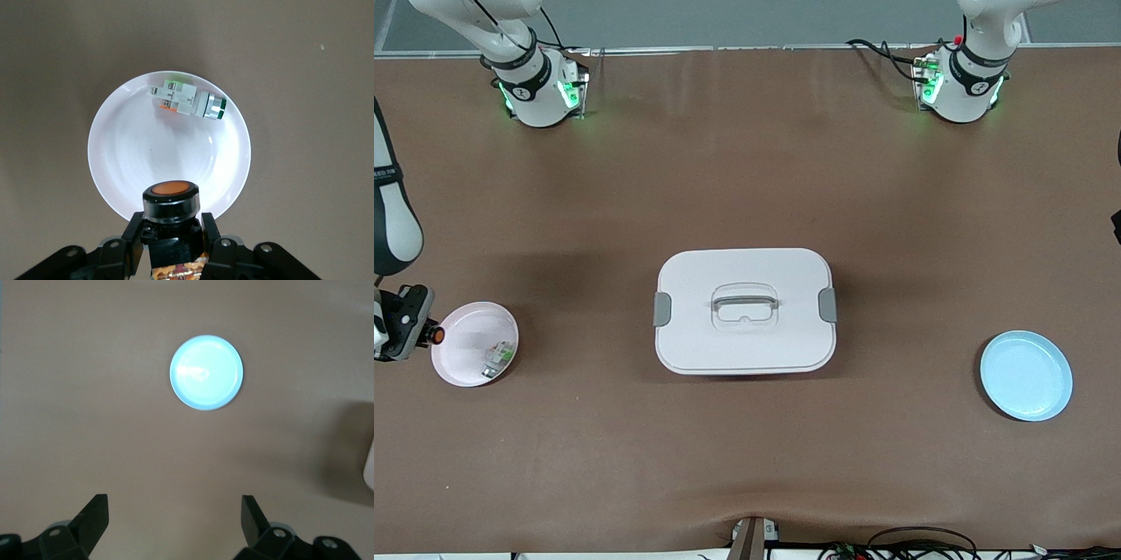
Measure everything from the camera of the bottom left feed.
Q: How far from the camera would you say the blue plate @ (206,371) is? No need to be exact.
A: about 59cm
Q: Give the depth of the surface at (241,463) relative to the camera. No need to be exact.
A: about 61cm
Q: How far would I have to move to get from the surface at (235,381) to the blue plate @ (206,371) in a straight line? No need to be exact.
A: about 8cm
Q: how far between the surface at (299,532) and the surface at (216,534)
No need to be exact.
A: about 23cm
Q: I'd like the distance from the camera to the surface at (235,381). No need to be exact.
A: about 57cm
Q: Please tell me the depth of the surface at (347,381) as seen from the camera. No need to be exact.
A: about 54cm
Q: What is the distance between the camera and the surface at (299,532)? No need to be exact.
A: about 61cm
